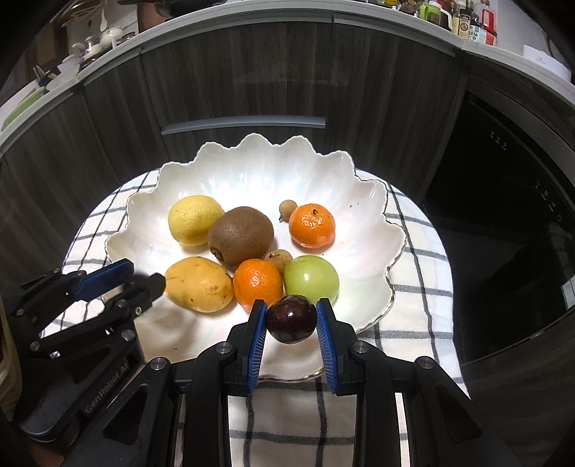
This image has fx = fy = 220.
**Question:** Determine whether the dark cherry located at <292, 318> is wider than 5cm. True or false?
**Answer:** False

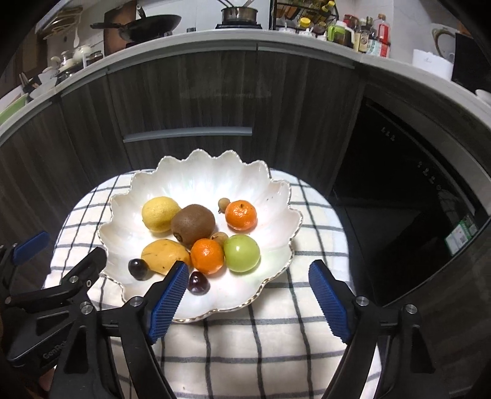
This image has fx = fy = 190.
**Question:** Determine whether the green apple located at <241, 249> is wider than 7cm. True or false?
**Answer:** False

